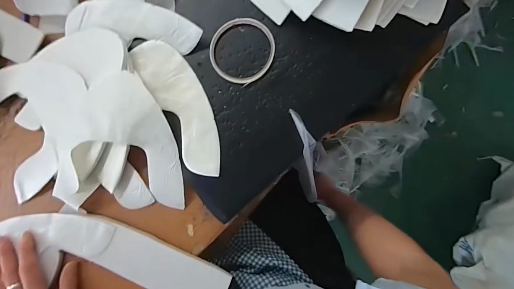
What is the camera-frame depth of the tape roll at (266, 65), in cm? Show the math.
Edge pixels: (243, 17), (243, 86)
True span parallel to the image plane ≈ 9.1 cm
Apparent span = 86 − 17 = 69 px
Focal length ≈ 280 px
Distance = focal length × true span / apparent span = 280 × 9.1 / 69 = 36.9 cm
